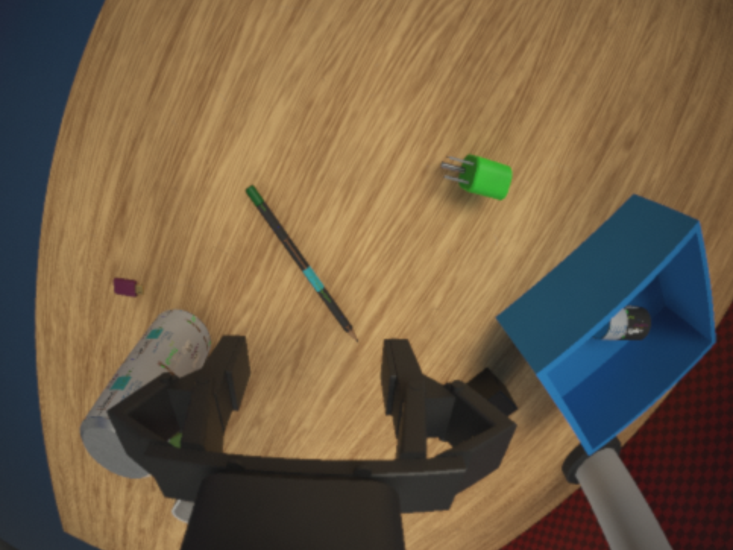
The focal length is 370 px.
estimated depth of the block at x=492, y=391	29.5 centimeters
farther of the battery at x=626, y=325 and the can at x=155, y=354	the battery
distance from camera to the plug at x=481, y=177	22.3 centimeters
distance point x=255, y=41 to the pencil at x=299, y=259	15.4 centimeters
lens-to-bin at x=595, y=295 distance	23.5 centimeters
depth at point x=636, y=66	22.3 centimeters
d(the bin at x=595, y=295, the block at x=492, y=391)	11.9 centimeters
